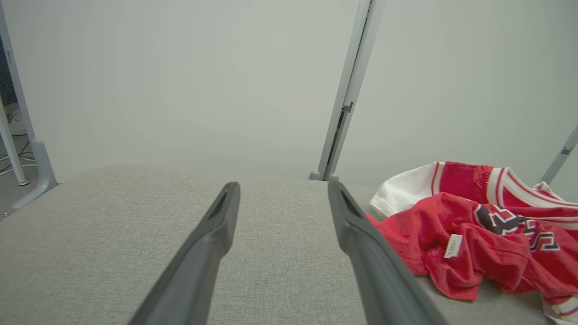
Checking the surface at x=369, y=70 against the surface at x=75, y=232, the farther from the camera turns out to be the surface at x=369, y=70.
The camera sees the garment seen at x=478, y=234 at a depth of 239 mm.
The estimated depth of the surface at x=272, y=231 from the camera is 292 mm.
